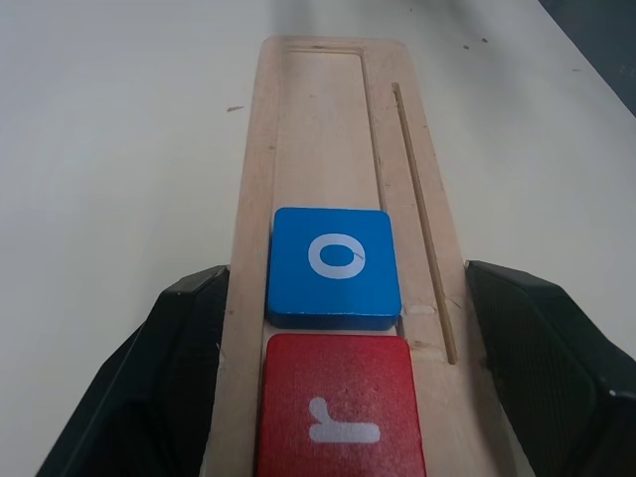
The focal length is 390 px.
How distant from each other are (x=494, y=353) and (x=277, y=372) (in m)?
0.05

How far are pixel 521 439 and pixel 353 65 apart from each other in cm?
13.9

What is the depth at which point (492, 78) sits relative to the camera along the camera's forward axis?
0.18 metres

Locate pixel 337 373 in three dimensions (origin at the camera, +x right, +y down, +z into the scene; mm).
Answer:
(4, 27, 81)

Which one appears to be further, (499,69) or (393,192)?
(499,69)

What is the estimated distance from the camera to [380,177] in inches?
4.91

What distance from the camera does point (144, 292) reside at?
108mm

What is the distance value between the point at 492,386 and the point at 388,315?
0.03m

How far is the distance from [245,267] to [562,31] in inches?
8.72

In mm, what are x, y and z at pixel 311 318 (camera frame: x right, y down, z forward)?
(-2, 17, 89)

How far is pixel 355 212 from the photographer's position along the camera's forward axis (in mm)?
106

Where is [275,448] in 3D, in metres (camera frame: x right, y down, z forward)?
(-0.008, 0.039, 0.073)

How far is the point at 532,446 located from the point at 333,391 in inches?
1.55

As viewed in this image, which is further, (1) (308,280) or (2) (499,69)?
(2) (499,69)

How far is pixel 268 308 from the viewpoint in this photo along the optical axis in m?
0.09

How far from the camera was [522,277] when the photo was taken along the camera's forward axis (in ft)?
0.28

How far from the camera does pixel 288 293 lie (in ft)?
0.30

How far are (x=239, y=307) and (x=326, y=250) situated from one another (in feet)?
0.08

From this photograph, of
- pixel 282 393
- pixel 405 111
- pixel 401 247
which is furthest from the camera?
pixel 405 111

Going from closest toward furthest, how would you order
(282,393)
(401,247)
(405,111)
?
(282,393)
(401,247)
(405,111)

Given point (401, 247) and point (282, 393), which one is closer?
point (282, 393)

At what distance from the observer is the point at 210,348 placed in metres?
0.08

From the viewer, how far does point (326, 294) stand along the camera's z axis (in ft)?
0.30
